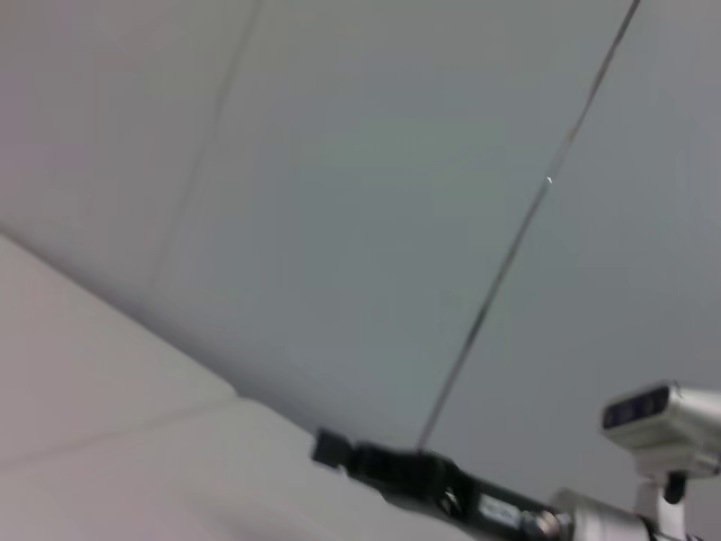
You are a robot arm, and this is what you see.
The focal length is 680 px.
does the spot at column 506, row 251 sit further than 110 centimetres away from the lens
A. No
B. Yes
A
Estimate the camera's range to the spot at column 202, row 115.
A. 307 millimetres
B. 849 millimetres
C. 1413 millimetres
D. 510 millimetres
B
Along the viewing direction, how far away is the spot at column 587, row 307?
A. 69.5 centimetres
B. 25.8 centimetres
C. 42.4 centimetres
A
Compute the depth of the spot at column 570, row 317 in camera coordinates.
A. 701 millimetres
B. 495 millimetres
A
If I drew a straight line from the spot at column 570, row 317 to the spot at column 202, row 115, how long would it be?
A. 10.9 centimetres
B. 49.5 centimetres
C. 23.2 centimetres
B
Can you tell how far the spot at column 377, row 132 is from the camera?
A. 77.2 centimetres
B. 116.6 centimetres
A
